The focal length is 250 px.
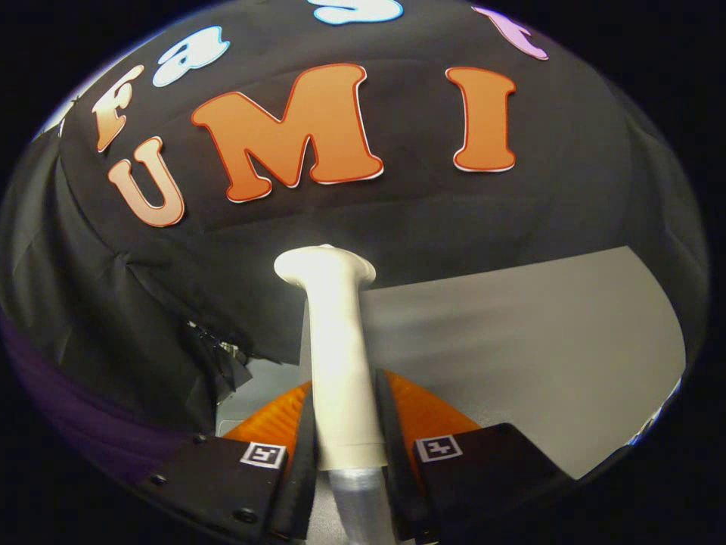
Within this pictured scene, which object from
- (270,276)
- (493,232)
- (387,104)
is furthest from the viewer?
(270,276)

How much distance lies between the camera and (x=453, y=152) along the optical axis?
452 millimetres

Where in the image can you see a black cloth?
(110,318)

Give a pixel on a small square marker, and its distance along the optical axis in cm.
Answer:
(439, 448), 6.1 cm

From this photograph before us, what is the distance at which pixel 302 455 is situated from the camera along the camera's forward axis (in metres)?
0.065

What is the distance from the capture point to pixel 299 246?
606 mm

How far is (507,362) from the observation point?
0.523 ft

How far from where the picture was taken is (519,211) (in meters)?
0.546

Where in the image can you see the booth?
[578, 174]

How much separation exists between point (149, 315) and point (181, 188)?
572 mm

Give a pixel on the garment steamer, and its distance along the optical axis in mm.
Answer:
[335, 341], 136 mm

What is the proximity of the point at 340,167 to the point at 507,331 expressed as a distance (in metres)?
0.453

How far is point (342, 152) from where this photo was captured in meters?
0.445

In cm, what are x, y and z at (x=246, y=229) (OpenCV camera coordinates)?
(-29.1, -12.6, 56.4)

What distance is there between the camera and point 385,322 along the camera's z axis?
8.42 inches

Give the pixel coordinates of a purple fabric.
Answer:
(64, 409)

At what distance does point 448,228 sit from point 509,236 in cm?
19.7

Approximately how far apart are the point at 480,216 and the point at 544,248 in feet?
0.945

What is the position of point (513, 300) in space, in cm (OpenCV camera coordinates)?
(14.4, 2.8, 20.5)

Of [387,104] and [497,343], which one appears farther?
[387,104]

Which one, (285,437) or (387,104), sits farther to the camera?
(387,104)

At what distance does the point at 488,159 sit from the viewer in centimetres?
45.6
